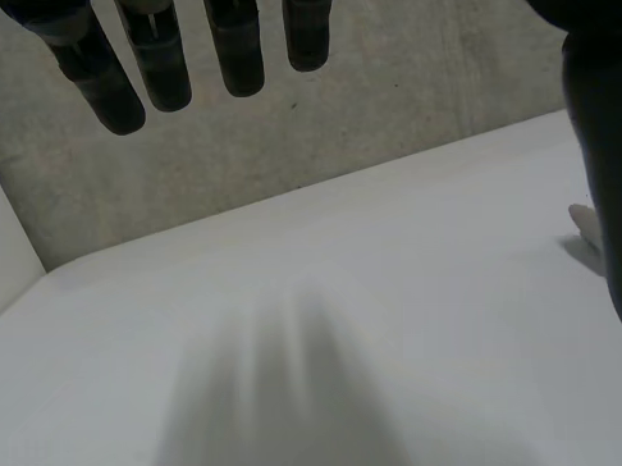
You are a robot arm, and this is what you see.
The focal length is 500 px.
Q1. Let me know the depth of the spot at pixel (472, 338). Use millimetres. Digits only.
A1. 238

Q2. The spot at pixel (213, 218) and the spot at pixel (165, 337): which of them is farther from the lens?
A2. spot at pixel (213, 218)

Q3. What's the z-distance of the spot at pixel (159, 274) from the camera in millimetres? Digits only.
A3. 477

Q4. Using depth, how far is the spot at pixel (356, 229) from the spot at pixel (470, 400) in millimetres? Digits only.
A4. 249

